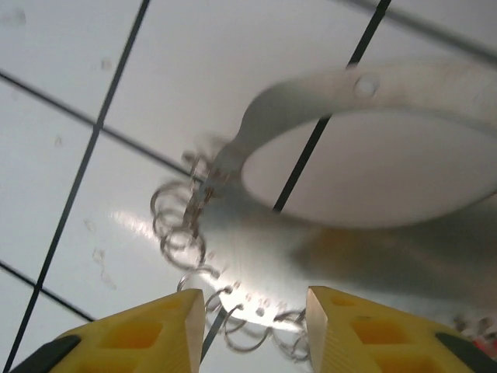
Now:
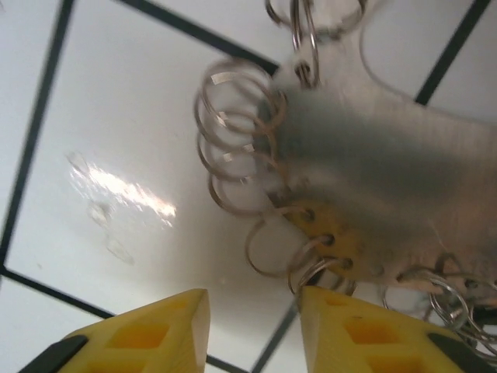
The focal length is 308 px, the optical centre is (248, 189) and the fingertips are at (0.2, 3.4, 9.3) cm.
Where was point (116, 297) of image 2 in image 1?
[104, 311]
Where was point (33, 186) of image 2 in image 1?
[63, 236]
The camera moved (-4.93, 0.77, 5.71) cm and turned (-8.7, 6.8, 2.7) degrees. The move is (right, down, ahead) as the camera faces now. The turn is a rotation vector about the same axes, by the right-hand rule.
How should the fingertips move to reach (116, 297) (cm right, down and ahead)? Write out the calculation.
Match in image 1: (104, 311)
Lens distortion: small
Corrected for the turn = (104, 311) rotated by (8.7, -6.8, -2.7) degrees = (70, 273)
Shift in x = 70 − 116 = -46 px
Pixels from centre = 70 − 248 = -178 px
Depth = (focal length × move right − pixels from centre × move ahead) ÷ shift = (308 × (-4.93) − (-178) × 5.71) ÷ (-46) = (-1518.44 − (-1016.38)) ÷ (-46) = -502.06 ÷ (-46) = 10.9 cm
Right of the camera = (x − centre x) × depth ÷ focal length = (116 − 248) × 10.9 ÷ 308 = -4.7 cm
Down from the camera = (y − centre y) × depth ÷ focal length = (297 − 189) × 10.9 ÷ 308 = 3.8 cm
Offset = (right, down, depth) − fingertips = (-4.7, 3.8, 10.9) − (0.2, 3.4, 9.3) = (-4.9, 0.4, 1.6) cm
Is that point where the fingertips would close? maybe
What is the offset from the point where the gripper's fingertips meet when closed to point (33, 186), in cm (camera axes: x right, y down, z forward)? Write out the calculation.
Match in image 1: (63, 236)
Lens distortion: small
Corrected for the turn = (63, 236) rotated by (8.7, -6.8, -2.7) degrees = (14, 201)
Shift in x = 14 − 33 = -19 px
Pixels from centre = 14 − 248 = -234 px
Depth = (focal length × move right − pixels from centre × move ahead) ÷ shift = (308 × (-4.93) − (-234) × 5.71) ÷ (-19) = (-1518.44 − (-1336.14)) ÷ (-19) = -182.3 ÷ (-19) = 9.6 cm
Right of the camera = (x − centre x) × depth ÷ focal length = (33 − 248) × 9.6 ÷ 308 = -6.7 cm
Down from the camera = (y − centre y) × depth ÷ focal length = (186 − 189) × 9.6 ÷ 308 = -0.1 cm
Offset = (right, down, depth) − fingertips = (-6.7, -0.1, 9.6) − (0.2, 3.4, 9.3) = (-6.9, -3.5, 0.3) cm
Is that point where the fingertips would close? no
